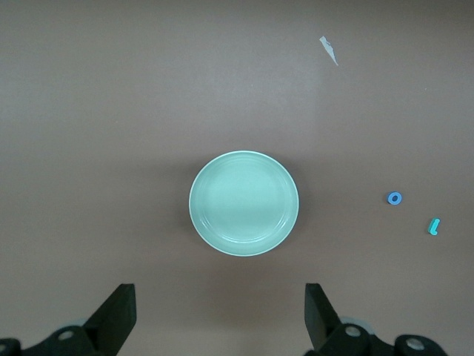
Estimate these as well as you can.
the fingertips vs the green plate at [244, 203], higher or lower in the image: Lower.
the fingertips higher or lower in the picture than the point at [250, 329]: Higher.
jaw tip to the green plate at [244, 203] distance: 0.375 m.
